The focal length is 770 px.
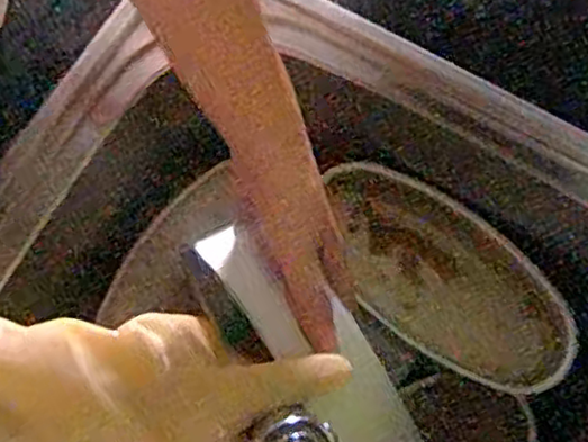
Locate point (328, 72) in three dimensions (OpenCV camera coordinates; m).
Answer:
(0.025, -0.107, 0.554)

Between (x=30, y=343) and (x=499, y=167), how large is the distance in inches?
13.05

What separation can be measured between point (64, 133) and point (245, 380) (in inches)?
7.89

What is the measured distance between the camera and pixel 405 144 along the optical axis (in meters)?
0.569

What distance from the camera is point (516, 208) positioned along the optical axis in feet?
1.821

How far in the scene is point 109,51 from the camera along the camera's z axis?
498 mm

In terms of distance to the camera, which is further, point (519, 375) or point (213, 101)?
point (519, 375)

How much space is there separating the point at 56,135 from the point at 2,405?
0.198 m

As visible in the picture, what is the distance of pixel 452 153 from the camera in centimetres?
55.5

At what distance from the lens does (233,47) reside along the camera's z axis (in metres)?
0.434

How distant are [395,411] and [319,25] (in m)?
0.260

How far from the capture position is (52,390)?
0.367 metres

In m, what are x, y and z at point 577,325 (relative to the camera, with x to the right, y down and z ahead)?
(0.205, 0.075, 0.561)

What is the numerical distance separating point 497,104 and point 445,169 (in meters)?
0.070

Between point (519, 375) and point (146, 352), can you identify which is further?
point (519, 375)

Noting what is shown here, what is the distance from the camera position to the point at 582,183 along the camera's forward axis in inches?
20.19

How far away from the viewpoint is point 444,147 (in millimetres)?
555

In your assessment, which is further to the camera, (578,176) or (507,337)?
(507,337)

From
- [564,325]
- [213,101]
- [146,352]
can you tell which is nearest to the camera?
[146,352]

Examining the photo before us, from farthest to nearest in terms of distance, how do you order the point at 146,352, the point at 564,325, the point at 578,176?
the point at 564,325 > the point at 578,176 > the point at 146,352

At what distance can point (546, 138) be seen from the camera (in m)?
0.511

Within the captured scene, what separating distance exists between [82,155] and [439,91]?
9.51 inches

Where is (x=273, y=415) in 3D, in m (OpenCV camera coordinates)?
(-0.011, 0.103, 0.411)
